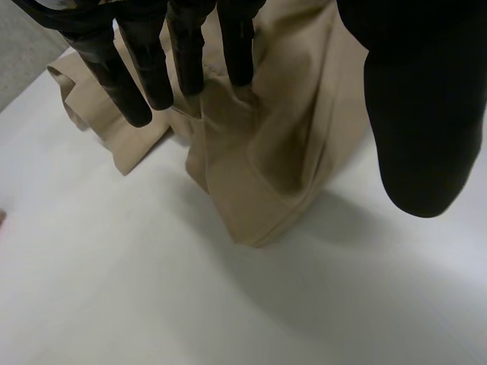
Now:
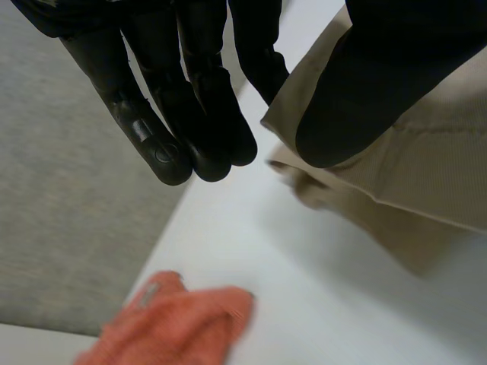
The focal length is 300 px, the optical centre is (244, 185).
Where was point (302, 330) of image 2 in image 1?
[35, 241]
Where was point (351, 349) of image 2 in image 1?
[69, 251]
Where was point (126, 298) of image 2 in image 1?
out of view
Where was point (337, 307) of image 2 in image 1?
[73, 216]
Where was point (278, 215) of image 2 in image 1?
[62, 140]
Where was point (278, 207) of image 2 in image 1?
[66, 133]
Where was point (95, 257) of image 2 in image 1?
out of view
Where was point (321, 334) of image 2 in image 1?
[50, 242]
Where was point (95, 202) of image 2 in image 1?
out of view
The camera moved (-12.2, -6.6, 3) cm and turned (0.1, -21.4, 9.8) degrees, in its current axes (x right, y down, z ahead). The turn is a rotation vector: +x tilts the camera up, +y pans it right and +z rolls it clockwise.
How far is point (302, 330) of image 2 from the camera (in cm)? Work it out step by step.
Match in image 1: (35, 241)
Lens distortion: small
Without the rotation = (35, 241) rotated by (-0.1, 21.4, -9.8) degrees = (182, 254)
Disparity in x = 182 - 302 = -120 px
Pixels from centre = 182 - 244 = -62 px
Depth = (focal length × move right - pixels from centre × move ahead) / disparity = (300 × (-12.2) - (-62) × 3) / (-120) = (-3660 - (-186)) / (-120) = -3474 / (-120) = 28.9 cm
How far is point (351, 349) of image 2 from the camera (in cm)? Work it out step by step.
Match in image 1: (69, 251)
Lens distortion: small
Without the rotation = (69, 251) rotated by (-0.1, 21.4, -9.8) degrees = (208, 260)
Disparity in x = 208 - 351 = -143 px
Pixels from centre = 208 - 244 = -36 px
Depth = (focal length × move right - pixels from centre × move ahead) / disparity = (300 × (-12.2) - (-36) × 3) / (-143) = (-3660 - (-108)) / (-143) = -3552 / (-143) = 24.8 cm
